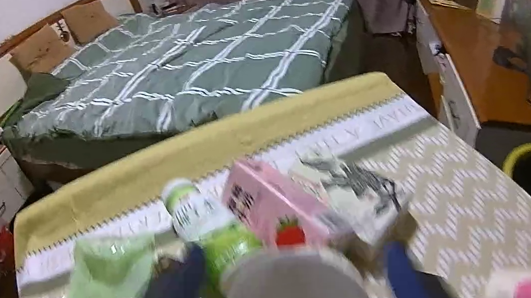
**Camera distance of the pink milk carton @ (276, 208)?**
approx. 23.8 centimetres

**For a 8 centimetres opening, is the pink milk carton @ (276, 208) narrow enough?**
yes

